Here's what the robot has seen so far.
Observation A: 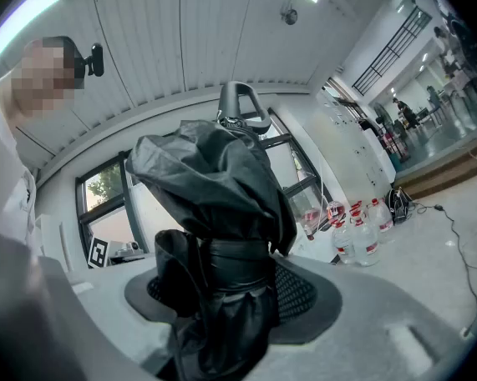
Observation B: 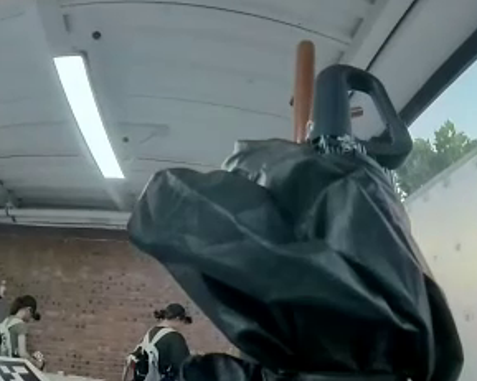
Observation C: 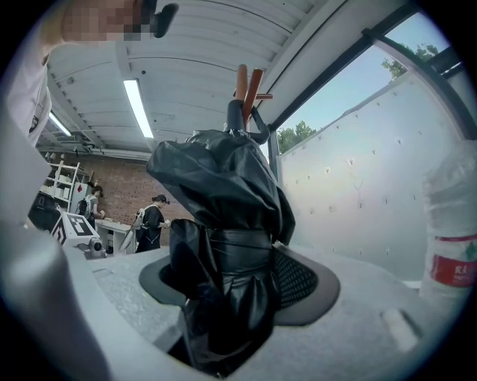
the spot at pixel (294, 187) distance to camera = 3.6 ft
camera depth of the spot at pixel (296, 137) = 3.7 ft
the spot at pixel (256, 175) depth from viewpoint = 0.3 ft
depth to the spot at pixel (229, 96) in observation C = 4.4 ft
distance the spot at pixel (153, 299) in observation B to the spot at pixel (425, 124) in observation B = 9.3 ft
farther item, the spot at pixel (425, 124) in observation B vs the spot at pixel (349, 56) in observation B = the spot at pixel (349, 56) in observation B
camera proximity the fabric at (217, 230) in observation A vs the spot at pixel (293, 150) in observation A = the fabric at (217, 230) in observation A
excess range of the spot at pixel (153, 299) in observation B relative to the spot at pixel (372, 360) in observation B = 8.2 ft
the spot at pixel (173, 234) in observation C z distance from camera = 0.2 ft
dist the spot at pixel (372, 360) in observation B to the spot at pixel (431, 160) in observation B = 4.7 ft
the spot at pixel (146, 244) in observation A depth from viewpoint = 4.0 ft
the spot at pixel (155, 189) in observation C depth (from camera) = 7.4 ft
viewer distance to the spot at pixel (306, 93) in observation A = 7.2 ft
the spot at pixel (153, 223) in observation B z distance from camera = 0.3 ft
